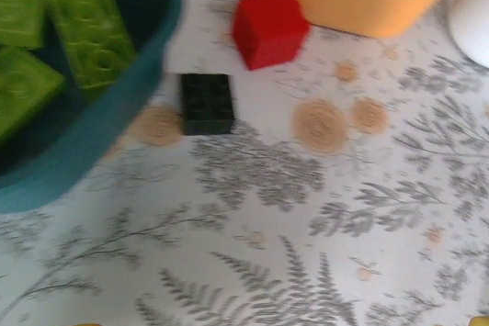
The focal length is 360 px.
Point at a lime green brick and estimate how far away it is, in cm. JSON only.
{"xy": [90, 28], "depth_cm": 19.5}
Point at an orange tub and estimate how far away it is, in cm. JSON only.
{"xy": [379, 12], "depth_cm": 24.6}
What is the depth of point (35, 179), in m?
0.133
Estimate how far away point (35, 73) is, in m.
0.189
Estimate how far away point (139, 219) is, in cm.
20.0
